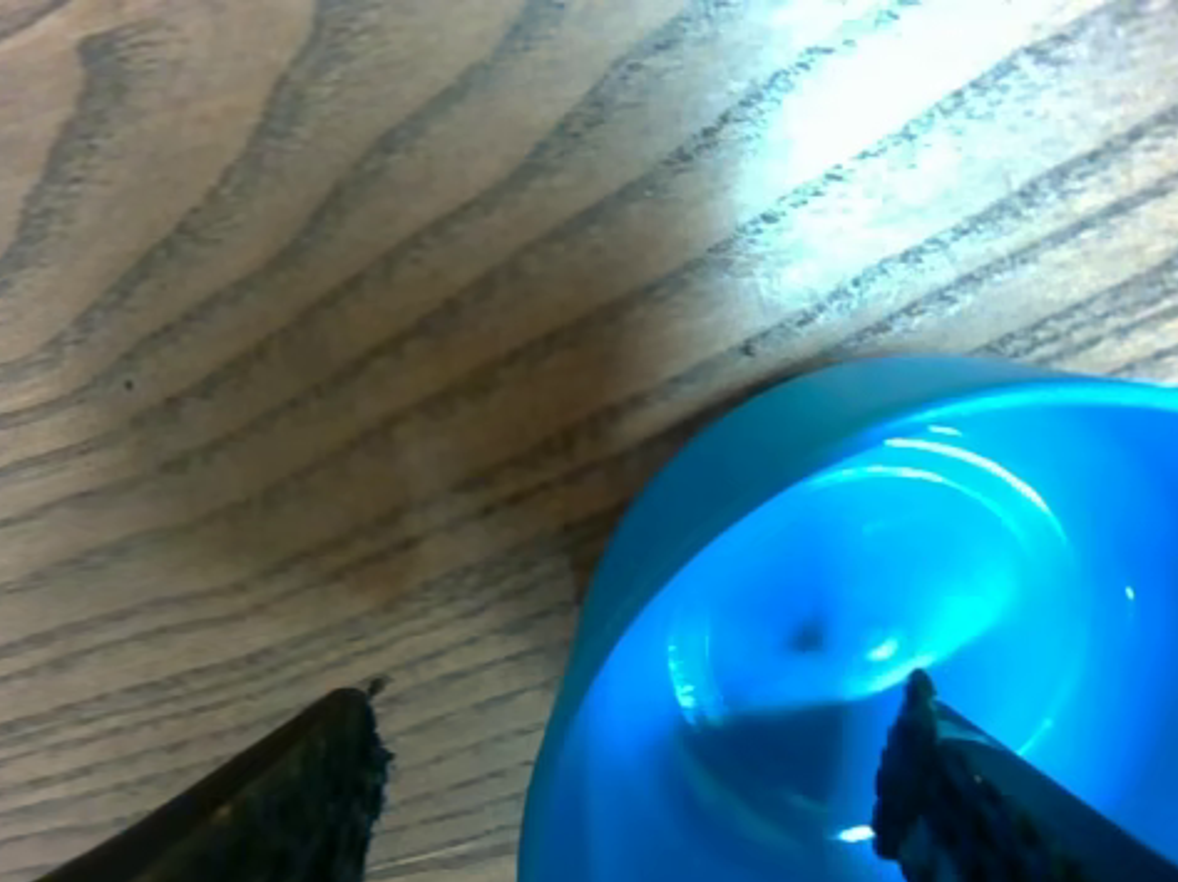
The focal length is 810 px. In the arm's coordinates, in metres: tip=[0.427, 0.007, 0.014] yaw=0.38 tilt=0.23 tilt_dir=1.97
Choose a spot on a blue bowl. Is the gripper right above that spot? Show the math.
Blue bowl: at (1122, 547)
Going straight down, the gripper lands at: (639, 722)
Error right in the picture ≈ 0.058 m
Error up in the picture ≈ 0.022 m
Picture right, in the arm's axes = (cos(yaw), sin(yaw)) = (cos(0.38), sin(0.38)) = (0.929, 0.371)
Picture up, in the arm's axes = (-sin(yaw), cos(yaw)) = (-0.371, 0.929)
Move = error right × picture right + error up × picture up = 0.058 × (0.929, 0.371) + 0.022 × (-0.371, 0.929) = (0.046, 0.042) m
Target = tip + move = (0.427, 0.007) + (0.046, 0.042) = (0.473, 0.049) m
Distance to move = √(0.046² + 0.042²) = 0.062 m
Lined up (within 0.02 m)? 0.062 ≥ 0.02, so no
